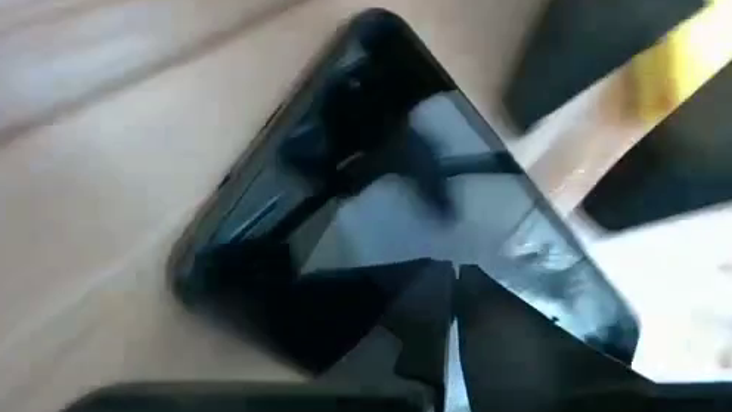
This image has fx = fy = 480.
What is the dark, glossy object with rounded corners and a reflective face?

A smartphone

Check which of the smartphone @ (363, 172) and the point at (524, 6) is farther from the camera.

The more distant is the point at (524, 6).

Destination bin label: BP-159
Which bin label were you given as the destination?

BP-159

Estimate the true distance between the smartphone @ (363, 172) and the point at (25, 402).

roughly 3.1 inches

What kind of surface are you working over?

A light, wood-look surface

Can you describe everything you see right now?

A black smartphone with a shiny, reflective face lies at an angle on a light wood-look surface, with dark gripper fingers in front of it at the bottom. Other dark shapes and a blurry patch of yellow are at the upper right, next to a bright white area. The whole view is blurred.

